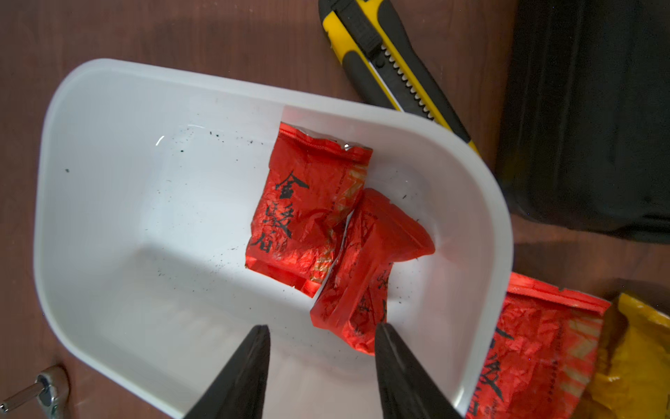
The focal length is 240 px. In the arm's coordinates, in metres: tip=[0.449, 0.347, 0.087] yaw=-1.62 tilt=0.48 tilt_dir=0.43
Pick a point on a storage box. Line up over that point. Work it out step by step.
Storage box: at (50, 203)
Where the gripper would land: (342, 298)
Error right in the picture ≈ -0.180 m
Error up in the picture ≈ 0.049 m
Picture right, in the arm's axes = (cos(yaw), sin(yaw)) = (cos(-1.62), sin(-1.62)) = (-0.049, -0.999)
Picture up, in the arm's axes = (-sin(yaw), cos(yaw)) = (0.999, -0.049)
Move = error right × picture right + error up × picture up = -0.180 × (-0.049, -0.999) + 0.049 × (0.999, -0.049) = (0.058, 0.177) m
Target = tip + move = (0.449, 0.347) + (0.058, 0.177) = (0.507, 0.524) m
Distance to move = √(0.058² + 0.177²) = 0.186 m
Lined up to begin with (within 0.02 m)? 0.186 ≥ 0.02, so no
